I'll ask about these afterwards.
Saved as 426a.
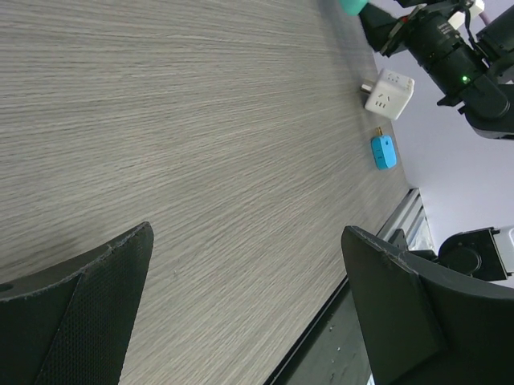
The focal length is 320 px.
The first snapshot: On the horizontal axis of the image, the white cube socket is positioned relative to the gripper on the right.
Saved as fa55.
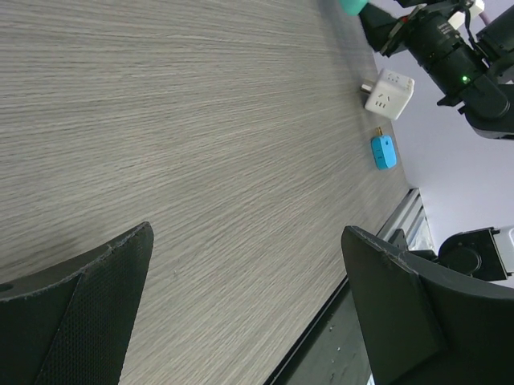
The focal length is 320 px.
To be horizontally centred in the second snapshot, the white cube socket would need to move left.
